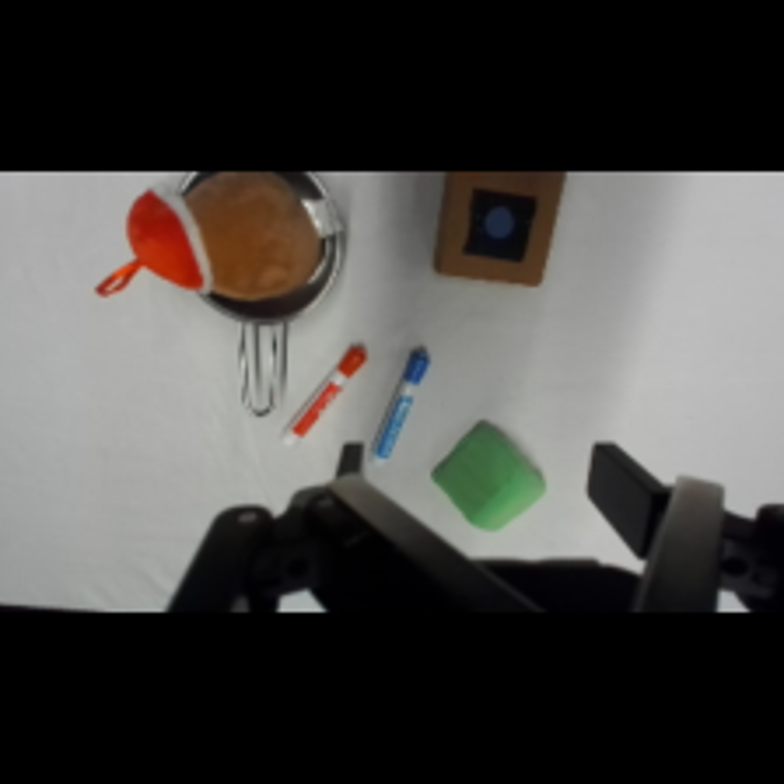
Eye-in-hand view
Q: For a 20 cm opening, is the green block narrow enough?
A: yes
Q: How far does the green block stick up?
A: about 5.4 cm
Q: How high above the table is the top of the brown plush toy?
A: about 9.3 cm
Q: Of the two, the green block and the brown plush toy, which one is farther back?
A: the green block
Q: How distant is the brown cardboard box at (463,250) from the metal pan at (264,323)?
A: about 17.5 cm
